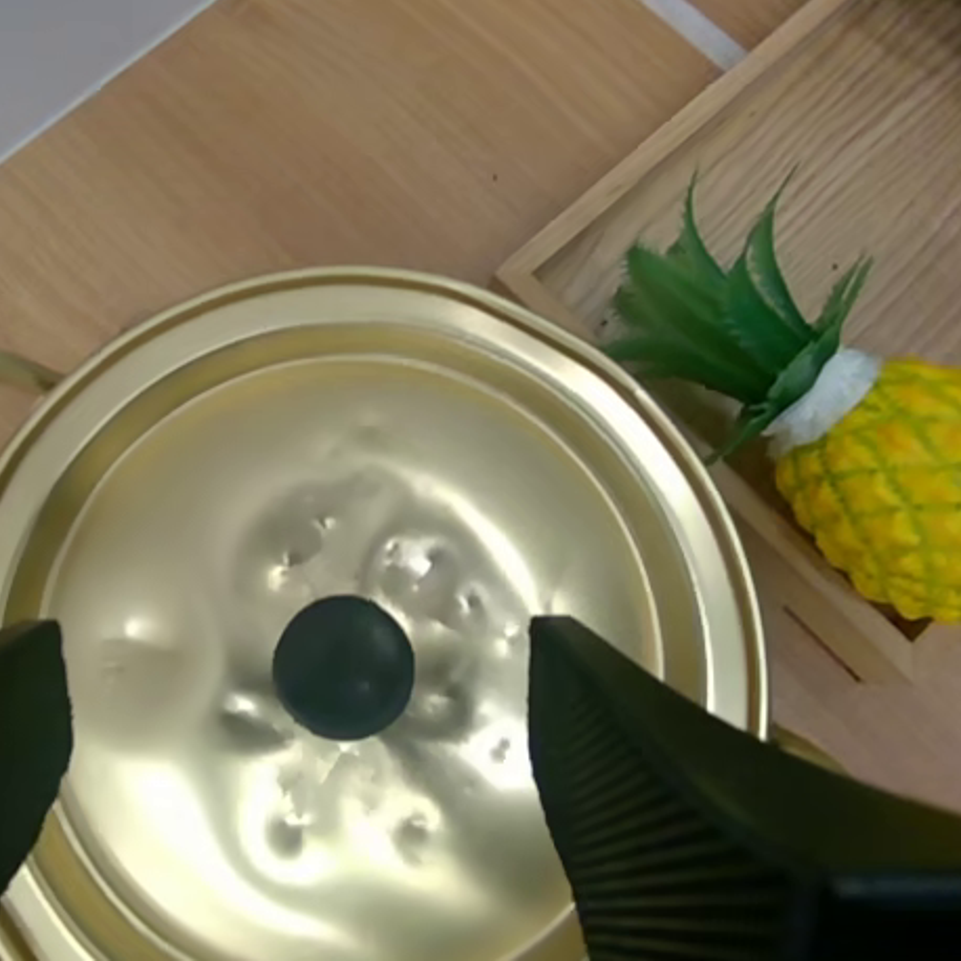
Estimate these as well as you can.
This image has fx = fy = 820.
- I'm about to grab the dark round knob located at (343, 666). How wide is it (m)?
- 0.027 m
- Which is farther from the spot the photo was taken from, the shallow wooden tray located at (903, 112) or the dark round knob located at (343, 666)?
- The shallow wooden tray
